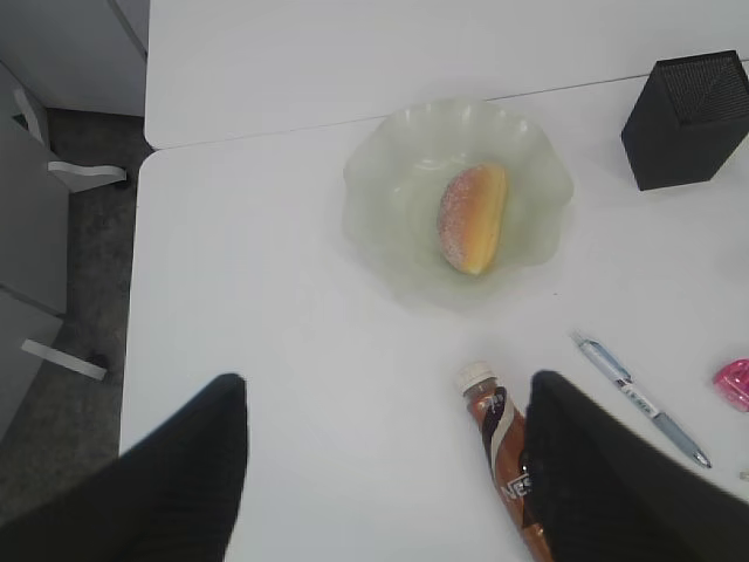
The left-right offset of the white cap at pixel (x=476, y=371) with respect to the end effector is 8.3 centimeters right.
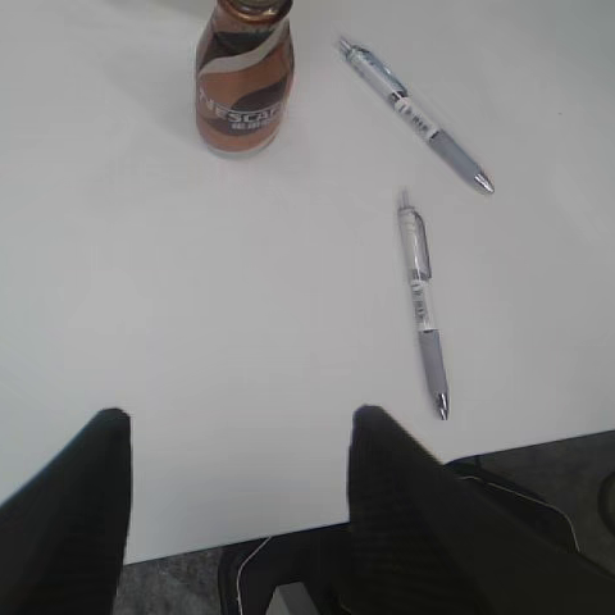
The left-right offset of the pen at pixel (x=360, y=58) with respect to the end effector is 8.7 centimeters right.
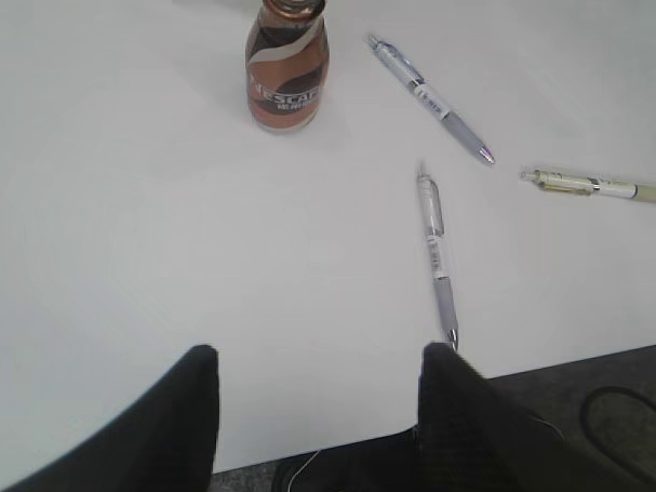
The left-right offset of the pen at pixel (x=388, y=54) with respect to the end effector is 6.0 centimeters right.
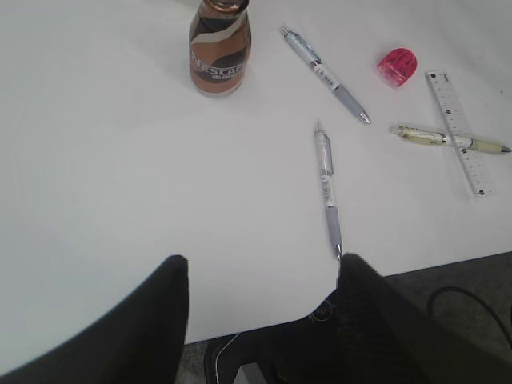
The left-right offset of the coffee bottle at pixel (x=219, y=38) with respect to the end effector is 3.5 centimeters left.
